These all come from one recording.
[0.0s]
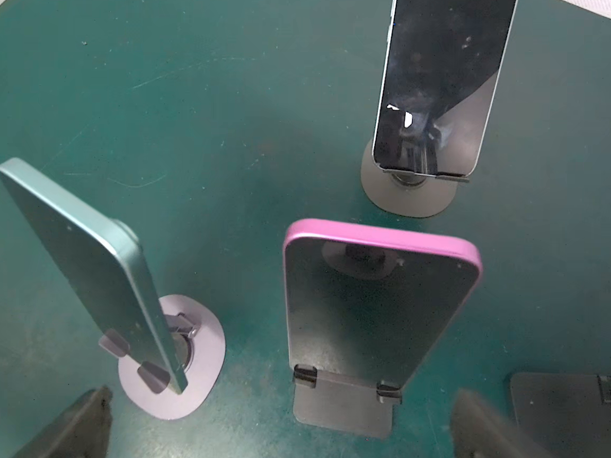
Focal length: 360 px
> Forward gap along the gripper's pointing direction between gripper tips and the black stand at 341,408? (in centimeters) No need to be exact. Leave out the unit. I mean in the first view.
10
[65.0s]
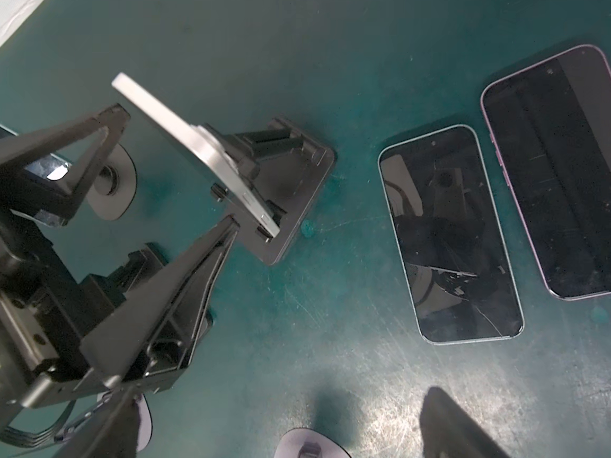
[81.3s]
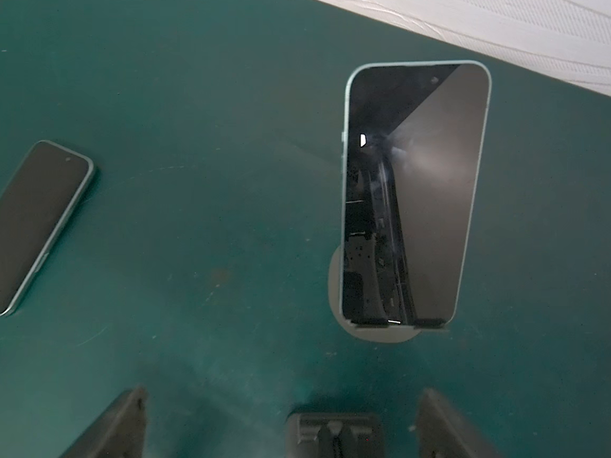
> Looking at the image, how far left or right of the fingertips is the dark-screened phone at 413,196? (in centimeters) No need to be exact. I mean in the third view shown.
8 right
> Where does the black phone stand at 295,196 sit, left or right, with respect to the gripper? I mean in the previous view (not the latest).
right
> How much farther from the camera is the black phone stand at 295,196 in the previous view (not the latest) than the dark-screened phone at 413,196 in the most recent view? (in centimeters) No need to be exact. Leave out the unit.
12
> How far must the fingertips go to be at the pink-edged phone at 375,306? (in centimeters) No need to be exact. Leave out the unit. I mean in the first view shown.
7
